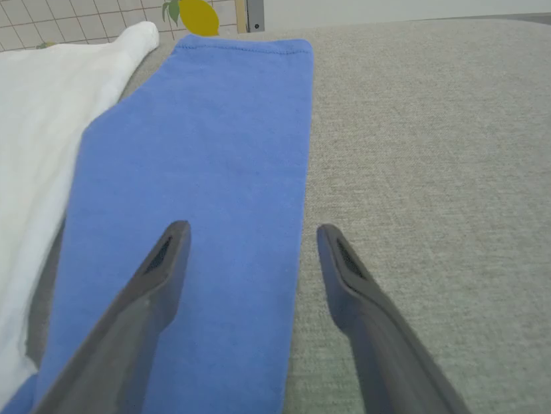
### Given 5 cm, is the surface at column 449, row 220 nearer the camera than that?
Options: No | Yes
No

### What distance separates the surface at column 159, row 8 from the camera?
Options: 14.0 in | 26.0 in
26.0 in

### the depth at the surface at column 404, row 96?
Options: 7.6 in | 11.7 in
7.6 in

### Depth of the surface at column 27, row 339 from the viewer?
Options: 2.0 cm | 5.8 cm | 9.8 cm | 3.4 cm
9.8 cm

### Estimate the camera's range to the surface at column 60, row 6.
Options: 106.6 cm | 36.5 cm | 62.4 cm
62.4 cm

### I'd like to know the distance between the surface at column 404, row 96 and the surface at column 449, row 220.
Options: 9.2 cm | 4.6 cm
9.2 cm

